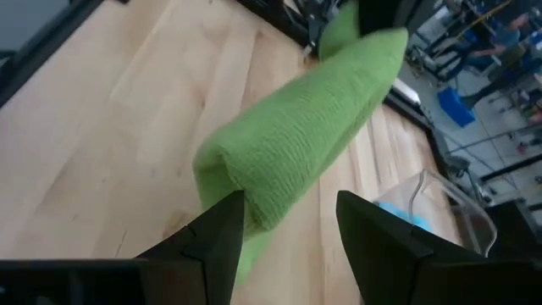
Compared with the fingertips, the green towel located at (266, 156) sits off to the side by 1.1 centimeters left.
